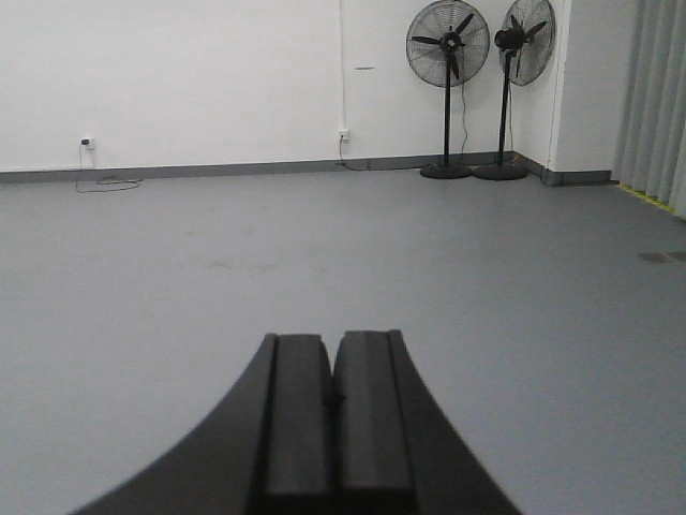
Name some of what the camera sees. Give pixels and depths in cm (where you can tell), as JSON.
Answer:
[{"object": "white wall", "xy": [192, 76], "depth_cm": 395.6}, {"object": "loose cable", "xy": [108, 184]}, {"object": "wall socket", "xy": [345, 134], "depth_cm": 407.6}]

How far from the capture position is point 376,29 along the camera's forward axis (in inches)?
151.32

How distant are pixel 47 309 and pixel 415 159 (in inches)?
111.54

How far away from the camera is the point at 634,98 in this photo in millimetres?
3174

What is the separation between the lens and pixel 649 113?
3.026 metres

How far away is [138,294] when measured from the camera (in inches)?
87.58

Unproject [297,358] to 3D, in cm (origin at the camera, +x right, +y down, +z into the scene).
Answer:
(-0.8, 2.8, 11.9)

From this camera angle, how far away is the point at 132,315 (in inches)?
80.51

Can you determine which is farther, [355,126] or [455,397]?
[355,126]

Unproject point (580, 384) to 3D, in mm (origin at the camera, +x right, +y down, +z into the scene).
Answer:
(719, 433, 1547)

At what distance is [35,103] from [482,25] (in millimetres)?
3331

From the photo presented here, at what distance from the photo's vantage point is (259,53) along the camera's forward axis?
12.793 feet

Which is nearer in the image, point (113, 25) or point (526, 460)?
point (526, 460)

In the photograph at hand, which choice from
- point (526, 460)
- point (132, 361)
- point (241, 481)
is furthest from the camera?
point (132, 361)

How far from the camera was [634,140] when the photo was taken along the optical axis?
322.2 cm

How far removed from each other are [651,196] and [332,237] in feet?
6.266

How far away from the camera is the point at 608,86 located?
3278 millimetres

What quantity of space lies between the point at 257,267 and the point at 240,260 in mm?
137
